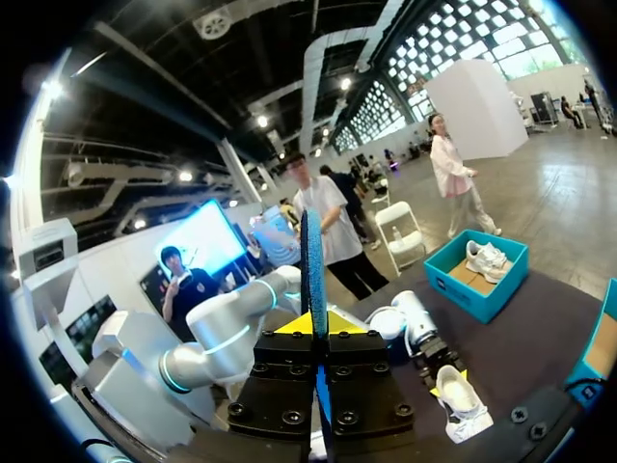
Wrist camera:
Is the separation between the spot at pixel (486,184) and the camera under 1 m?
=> nope
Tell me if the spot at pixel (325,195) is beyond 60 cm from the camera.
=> yep
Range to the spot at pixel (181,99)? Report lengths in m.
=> ~2.870 m
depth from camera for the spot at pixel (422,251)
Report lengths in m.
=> ~2.225 m
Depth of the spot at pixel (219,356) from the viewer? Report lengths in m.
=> ~0.322 m
